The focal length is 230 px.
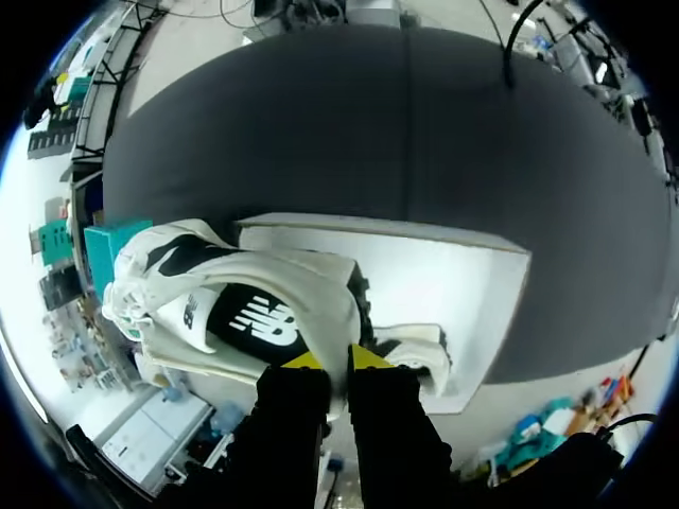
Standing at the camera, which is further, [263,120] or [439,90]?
[263,120]

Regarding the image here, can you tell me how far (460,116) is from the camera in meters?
0.250

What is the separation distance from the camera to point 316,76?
0.278 metres

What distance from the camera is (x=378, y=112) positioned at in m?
0.280

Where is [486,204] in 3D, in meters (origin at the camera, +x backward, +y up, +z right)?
(-0.280, 0.085, 0.221)

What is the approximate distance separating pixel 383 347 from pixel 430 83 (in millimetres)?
419

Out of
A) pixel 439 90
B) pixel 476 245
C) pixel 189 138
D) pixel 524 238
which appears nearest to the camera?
pixel 476 245

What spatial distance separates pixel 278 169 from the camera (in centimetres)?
33.9

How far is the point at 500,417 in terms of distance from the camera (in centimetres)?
113.2

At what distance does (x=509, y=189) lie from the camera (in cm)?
26.2

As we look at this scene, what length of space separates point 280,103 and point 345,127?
128 millimetres

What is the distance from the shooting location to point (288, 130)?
0.316 metres

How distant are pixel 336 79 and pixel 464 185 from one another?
0.260 m

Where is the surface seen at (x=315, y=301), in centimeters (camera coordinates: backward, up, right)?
(-11.0, -2.1, -1.2)

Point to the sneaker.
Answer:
[245, 308]

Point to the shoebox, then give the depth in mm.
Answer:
(446, 287), 330 mm

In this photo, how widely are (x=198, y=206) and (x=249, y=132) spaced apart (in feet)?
0.632

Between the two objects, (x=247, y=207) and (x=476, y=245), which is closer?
(x=476, y=245)

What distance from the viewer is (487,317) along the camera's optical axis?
29.1 centimetres
